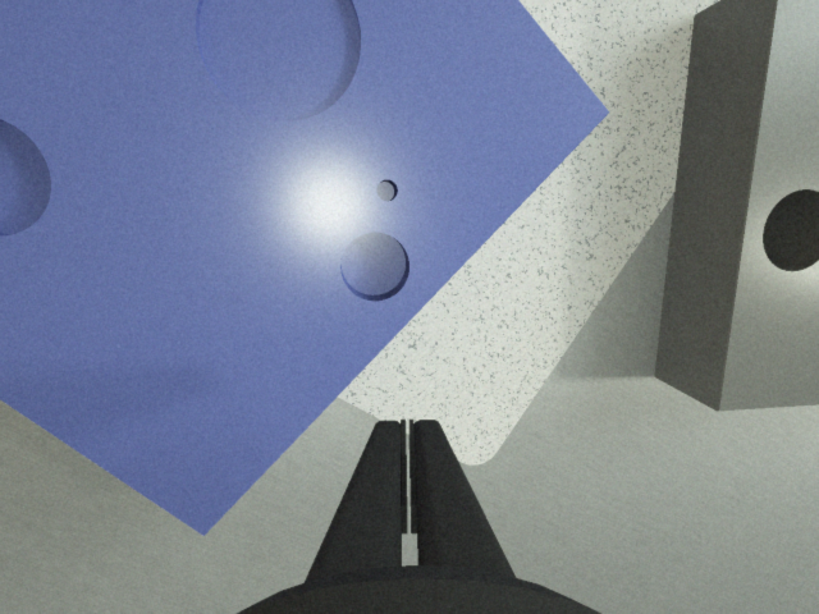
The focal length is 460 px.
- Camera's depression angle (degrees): 76 degrees
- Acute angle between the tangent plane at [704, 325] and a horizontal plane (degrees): 90 degrees
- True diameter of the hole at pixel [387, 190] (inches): 0.3 in
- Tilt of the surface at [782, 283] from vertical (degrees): 90 degrees
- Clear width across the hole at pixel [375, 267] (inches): 0.9 in
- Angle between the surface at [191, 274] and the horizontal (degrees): 0 degrees
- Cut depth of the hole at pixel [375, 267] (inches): 0.5 in
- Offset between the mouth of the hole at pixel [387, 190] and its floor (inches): 0.5 in
